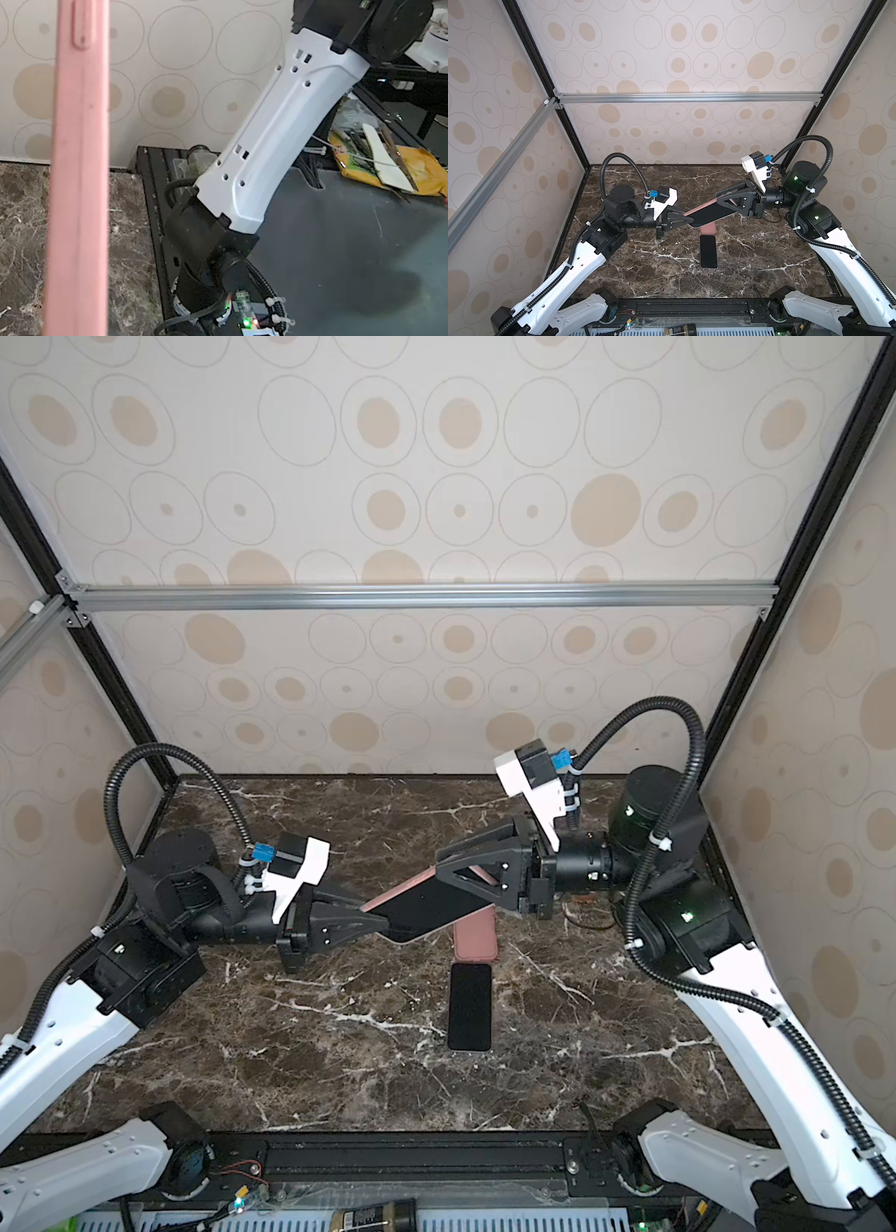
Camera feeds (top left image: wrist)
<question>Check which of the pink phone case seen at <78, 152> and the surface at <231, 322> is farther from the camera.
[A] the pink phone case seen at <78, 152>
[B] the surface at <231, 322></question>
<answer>[B]</answer>
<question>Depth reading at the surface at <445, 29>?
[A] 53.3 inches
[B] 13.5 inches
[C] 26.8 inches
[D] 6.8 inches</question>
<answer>[A]</answer>
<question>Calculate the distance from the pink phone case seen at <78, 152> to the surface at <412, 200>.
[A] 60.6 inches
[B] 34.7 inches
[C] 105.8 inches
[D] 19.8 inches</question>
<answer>[B]</answer>
